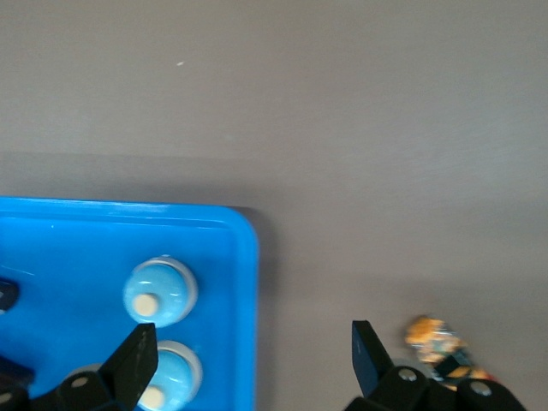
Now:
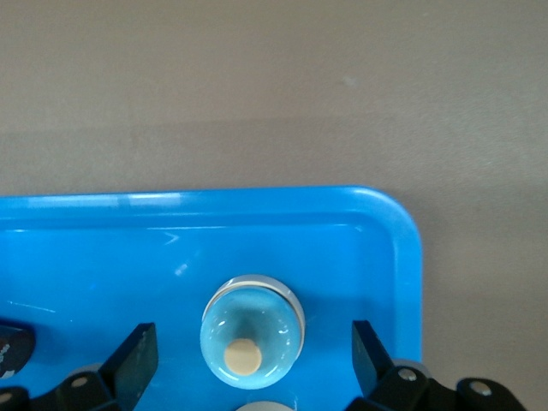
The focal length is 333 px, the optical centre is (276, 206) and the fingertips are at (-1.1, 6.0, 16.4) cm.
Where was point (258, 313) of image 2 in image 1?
[159, 280]
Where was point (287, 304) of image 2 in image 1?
[179, 275]
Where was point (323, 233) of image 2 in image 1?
[207, 233]
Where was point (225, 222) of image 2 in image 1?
[150, 222]
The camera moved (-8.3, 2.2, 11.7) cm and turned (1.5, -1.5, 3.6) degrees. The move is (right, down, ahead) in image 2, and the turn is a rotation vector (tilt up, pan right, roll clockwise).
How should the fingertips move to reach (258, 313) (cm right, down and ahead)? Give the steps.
Same point in image 1: (159, 280)
Lens distortion: small
Without the rotation = (159, 280) rotated by (-1.5, 1.5, -3.6) degrees = (173, 295)
Parallax in x = 173 - 258 = -85 px
Pixels from centre = 173 - 276 = -103 px
Depth = (focal length × move right - pixels from centre × move ahead) / parallax = (333 × (-8.3) - (-103) × 11.7) / (-85) = (-2763.9 - (-1205.1)) / (-85) = -1558.8 / (-85) = 18.3 cm
Right of the camera = (x - centre x) × depth / focal length = (258 - 276) × 18.3 / 333 = -1.0 cm
Down from the camera = (y - centre y) × depth / focal length = (313 - 206) × 18.3 / 333 = 5.9 cm
From the fingertips = (right, down, depth) - fingertips = (-1.0, 5.9, 18.3) - (-1.1, 6.0, 16.4) = (0.1, -0.1, 1.9) cm
Is that point where the fingertips would close? no
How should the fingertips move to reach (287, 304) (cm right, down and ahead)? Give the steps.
Same point in image 1: (179, 275)
Lens distortion: small
Without the rotation = (179, 275) rotated by (-1.5, 1.5, -3.6) degrees = (193, 289)
Parallax in x = 193 - 287 = -94 px
Pixels from centre = 193 - 276 = -83 px
Depth = (focal length × move right - pixels from centre × move ahead) / parallax = (333 × (-8.3) - (-83) × 11.7) / (-94) = (-2763.9 - (-971.1)) / (-94) = -1792.8 / (-94) = 19.1 cm
Right of the camera = (x - centre x) × depth / focal length = (287 - 276) × 19.1 / 333 = 0.6 cm
Down from the camera = (y - centre y) × depth / focal length = (304 - 206) × 19.1 / 333 = 5.6 cm
From the fingertips = (right, down, depth) - fingertips = (0.6, 5.6, 19.1) - (-1.1, 6.0, 16.4) = (1.7, -0.4, 2.7) cm
Is that point where the fingertips would close? no
